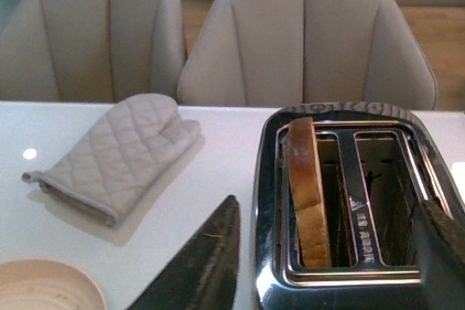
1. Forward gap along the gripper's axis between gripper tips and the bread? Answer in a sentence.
For the fingertips to be even with the bread, the arm must advance 15.4 centimeters.
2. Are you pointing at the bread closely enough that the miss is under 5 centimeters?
No.
